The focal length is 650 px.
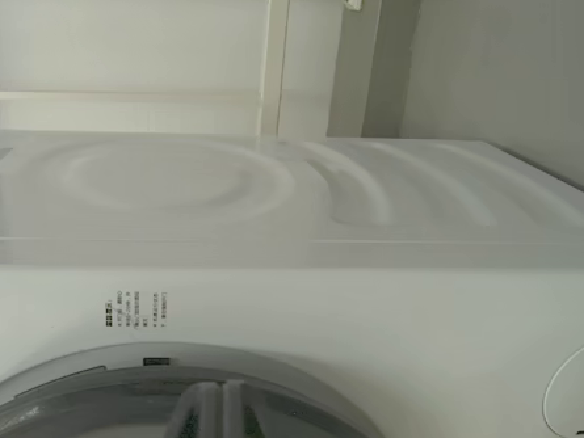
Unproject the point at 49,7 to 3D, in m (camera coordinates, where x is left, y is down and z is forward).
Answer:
(0.434, -0.379, 1.152)

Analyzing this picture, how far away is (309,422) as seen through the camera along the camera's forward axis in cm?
46.3

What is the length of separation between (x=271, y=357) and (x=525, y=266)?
20.2 cm

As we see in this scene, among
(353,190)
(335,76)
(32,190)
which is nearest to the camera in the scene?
(32,190)

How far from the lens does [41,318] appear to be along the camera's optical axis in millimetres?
439

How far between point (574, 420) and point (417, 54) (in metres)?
0.763

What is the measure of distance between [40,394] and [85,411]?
34 millimetres

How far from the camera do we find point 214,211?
531mm

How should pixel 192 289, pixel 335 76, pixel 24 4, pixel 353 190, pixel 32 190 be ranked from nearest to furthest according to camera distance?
1. pixel 192 289
2. pixel 32 190
3. pixel 353 190
4. pixel 24 4
5. pixel 335 76

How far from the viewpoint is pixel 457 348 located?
1.710 ft

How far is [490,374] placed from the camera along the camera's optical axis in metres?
0.537

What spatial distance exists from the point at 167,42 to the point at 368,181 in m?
0.718

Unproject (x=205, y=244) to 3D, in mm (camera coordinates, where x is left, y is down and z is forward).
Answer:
(64, 20, 477)

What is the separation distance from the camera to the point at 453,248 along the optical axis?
0.522m

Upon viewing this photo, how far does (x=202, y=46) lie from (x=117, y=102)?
0.627ft

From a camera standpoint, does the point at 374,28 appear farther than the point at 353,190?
Yes

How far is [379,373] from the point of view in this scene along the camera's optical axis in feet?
1.697

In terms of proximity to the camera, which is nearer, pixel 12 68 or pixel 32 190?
pixel 32 190

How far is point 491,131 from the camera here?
3.090 feet

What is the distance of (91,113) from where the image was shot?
1222 millimetres

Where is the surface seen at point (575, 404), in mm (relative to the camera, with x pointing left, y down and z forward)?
(-239, 159, 567)

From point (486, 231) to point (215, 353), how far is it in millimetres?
247
